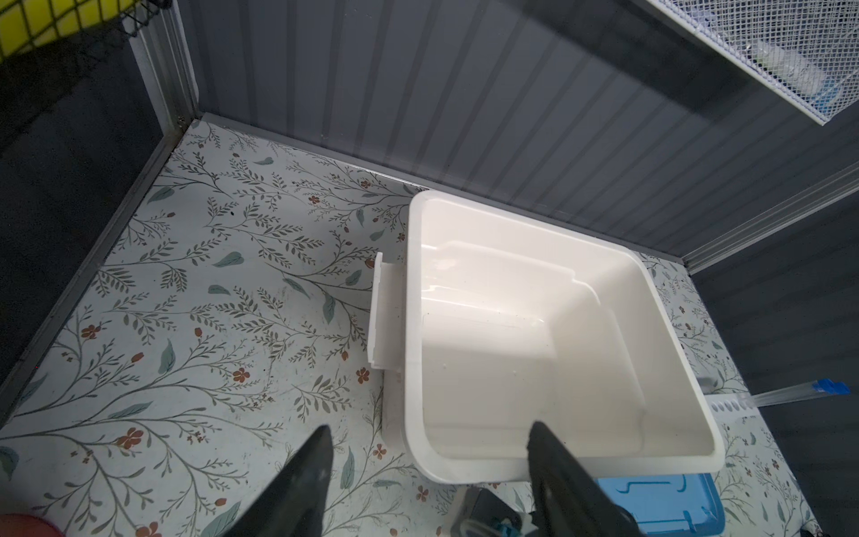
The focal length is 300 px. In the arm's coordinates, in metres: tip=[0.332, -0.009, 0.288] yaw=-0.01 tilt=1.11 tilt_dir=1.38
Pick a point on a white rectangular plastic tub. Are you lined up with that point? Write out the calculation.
White rectangular plastic tub: at (541, 336)
Where the gripper would land if lowered straight down: (333, 479)
Offset right in the image ≈ 0.298 m
Offset up in the image ≈ 0.185 m
Image right, in the arm's axes = (cos(yaw), sin(yaw)) = (cos(-0.01), sin(-0.01)) = (1.000, -0.010)
Image up, in the arm's axes = (-sin(yaw), cos(yaw)) = (0.010, 1.000)
Move = offset right · image right + offset up · image up = 0.298 · (1.000, -0.010) + 0.185 · (0.010, 1.000) = (0.300, 0.182) m
New position = tip + move = (0.332, -0.009) + (0.300, 0.182) = (0.632, 0.173) m
Length of the move = √(0.300² + 0.182²) = 0.351 m
Lined up (within 0.02 m)? 0.351 ≥ 0.02, so no
